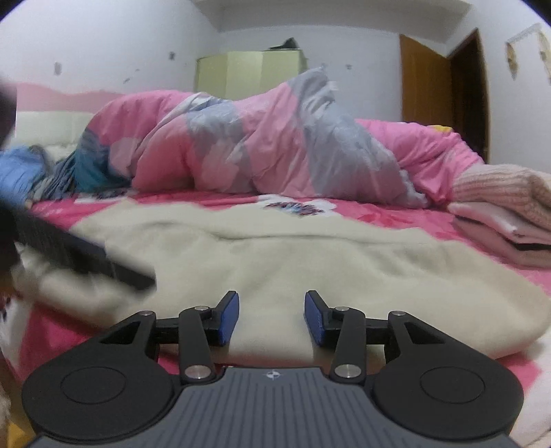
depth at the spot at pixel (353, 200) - 25.5 inches
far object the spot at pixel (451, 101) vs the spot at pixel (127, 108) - the spot at pixel (451, 101)
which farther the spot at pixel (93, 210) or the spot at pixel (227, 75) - the spot at pixel (227, 75)
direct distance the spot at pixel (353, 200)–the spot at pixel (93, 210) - 25.2 inches
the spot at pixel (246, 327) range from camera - 4.7 inches
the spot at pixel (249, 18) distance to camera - 85.9 inches
